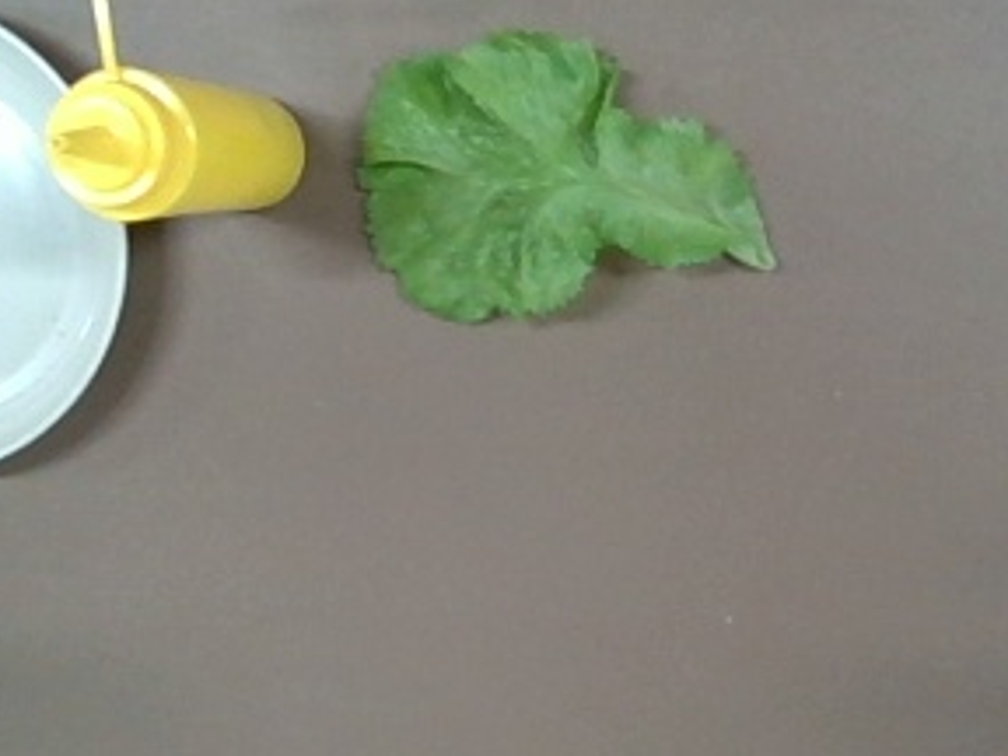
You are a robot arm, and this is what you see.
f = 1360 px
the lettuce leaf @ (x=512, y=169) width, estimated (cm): 14.3
